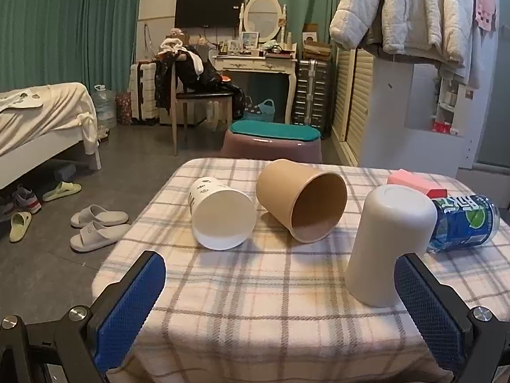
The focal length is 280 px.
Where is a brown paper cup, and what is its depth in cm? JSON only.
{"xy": [313, 215], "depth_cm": 36.3}
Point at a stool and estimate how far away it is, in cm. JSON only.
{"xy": [249, 139], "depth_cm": 87.3}
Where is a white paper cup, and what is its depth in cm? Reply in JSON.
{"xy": [222, 213], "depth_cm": 29.1}
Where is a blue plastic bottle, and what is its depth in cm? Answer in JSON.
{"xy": [467, 221], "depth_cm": 28.1}
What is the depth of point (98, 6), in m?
2.511
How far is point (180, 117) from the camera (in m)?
2.408
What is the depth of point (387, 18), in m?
0.927
